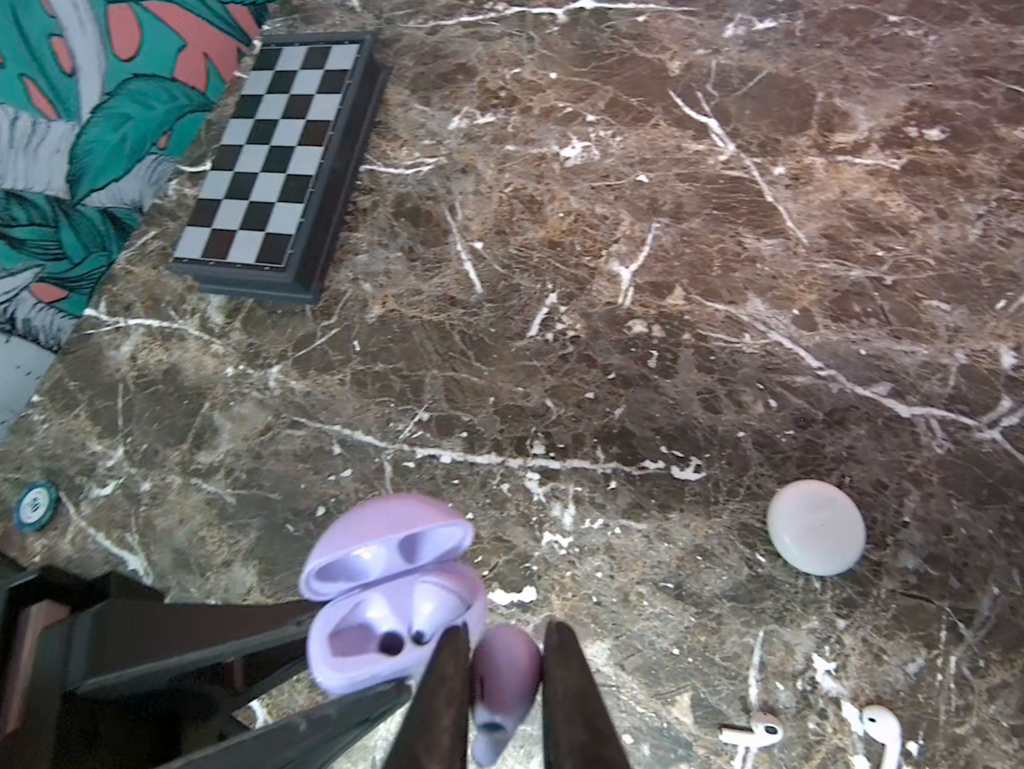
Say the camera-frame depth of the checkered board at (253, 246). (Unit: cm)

Maybe 41.2 centimetres.

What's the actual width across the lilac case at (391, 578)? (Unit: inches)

About 1.6 inches across.

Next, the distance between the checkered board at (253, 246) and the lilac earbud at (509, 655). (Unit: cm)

40.7 centimetres or so.

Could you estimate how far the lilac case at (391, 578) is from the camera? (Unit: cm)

13.7 centimetres, roughly.

